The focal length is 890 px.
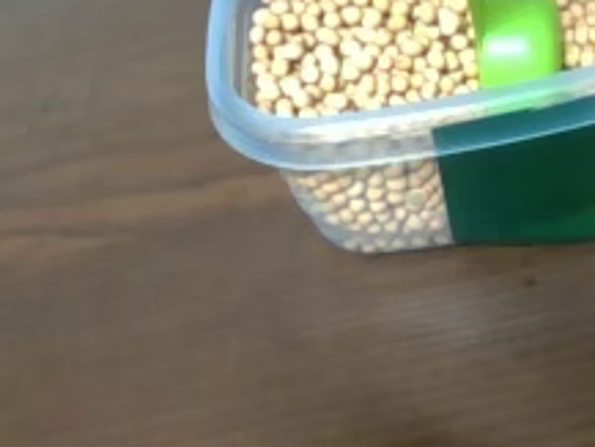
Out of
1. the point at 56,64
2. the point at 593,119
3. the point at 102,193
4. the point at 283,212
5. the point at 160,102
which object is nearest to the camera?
the point at 593,119

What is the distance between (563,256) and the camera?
27.8cm

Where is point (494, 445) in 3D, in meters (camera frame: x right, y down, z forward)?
(0.055, 0.061, 0.242)

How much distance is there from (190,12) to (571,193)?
0.237 meters

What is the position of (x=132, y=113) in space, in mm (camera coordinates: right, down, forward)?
(-69, -47, 388)

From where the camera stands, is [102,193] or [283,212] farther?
[102,193]

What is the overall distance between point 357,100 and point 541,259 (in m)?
0.078

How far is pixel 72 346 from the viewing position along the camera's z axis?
0.308 metres

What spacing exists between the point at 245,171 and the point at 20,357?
0.343 ft

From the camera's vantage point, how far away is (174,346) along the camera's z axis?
29.6 cm

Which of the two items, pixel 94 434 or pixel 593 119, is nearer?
pixel 593 119

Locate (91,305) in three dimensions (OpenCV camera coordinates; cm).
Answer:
(-7.1, 2.9, 31.9)

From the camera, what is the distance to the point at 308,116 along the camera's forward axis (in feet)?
0.791

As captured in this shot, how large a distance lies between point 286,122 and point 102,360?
4.40 inches

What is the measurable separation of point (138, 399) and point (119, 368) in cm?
1.5

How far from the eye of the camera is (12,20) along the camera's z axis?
1.541 ft

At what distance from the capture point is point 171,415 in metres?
0.278

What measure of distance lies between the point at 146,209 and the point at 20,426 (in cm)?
9.3

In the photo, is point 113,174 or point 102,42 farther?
point 102,42

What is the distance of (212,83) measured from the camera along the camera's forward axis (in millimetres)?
262

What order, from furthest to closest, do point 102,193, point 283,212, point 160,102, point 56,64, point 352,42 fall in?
point 56,64, point 160,102, point 102,193, point 283,212, point 352,42

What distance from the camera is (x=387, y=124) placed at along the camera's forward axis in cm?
23.2

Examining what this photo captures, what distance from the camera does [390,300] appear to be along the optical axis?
0.286 m
